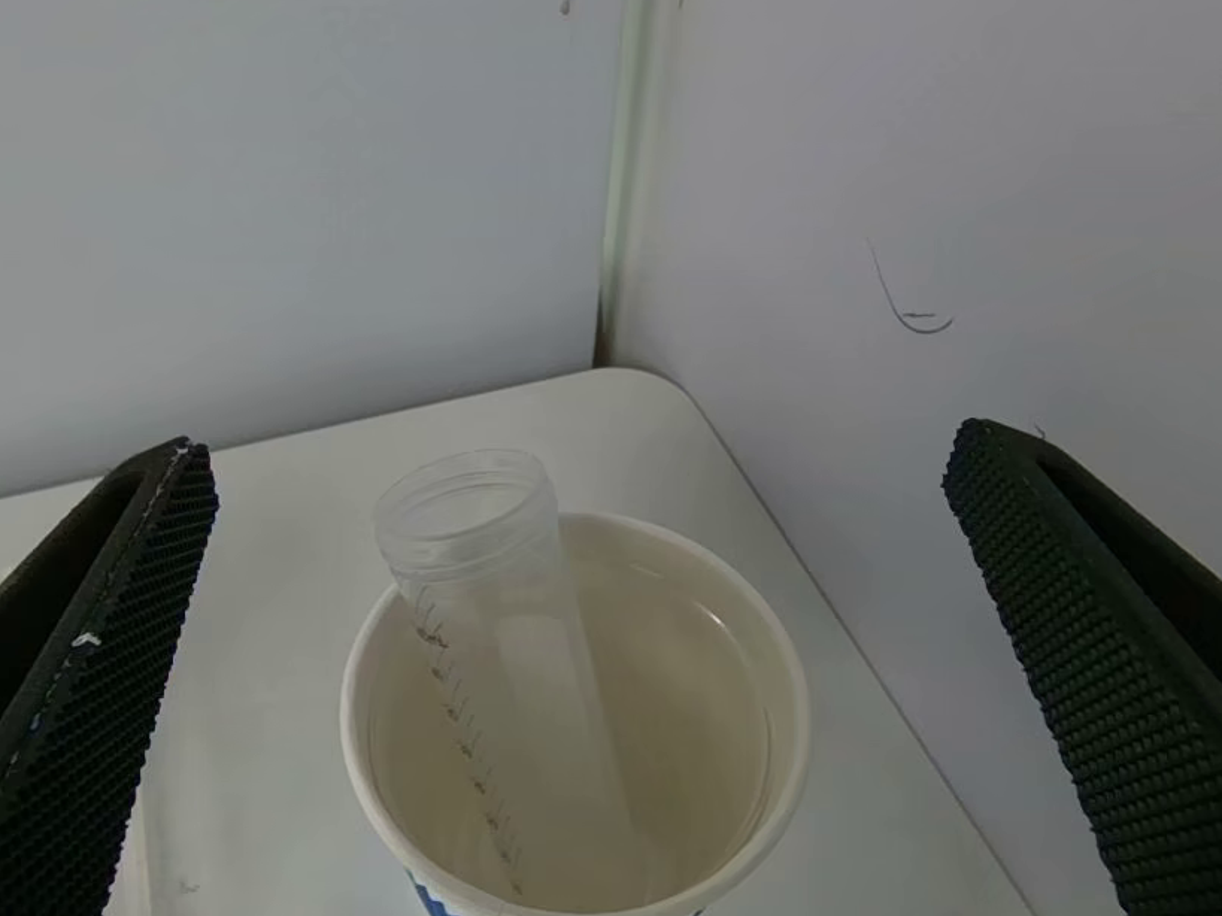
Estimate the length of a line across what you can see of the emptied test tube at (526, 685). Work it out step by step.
Real size ≈ 2.7 cm
Endpoints: (442, 707), (592, 669)
Apparent size = √((592 - 442)² + (707 - 669)²) = 155 px
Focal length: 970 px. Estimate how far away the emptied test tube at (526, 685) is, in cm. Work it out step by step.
Depth = focal length × real size / apparent size = 970 × 2.7 / 155 = 16.9 cm
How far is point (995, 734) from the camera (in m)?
0.224
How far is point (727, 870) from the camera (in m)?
0.142
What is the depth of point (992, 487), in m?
0.116
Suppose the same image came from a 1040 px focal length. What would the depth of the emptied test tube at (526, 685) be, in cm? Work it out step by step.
Depth = focal length × real size / apparent size = 1040 × 2.7 / 155 = 18.1 cm
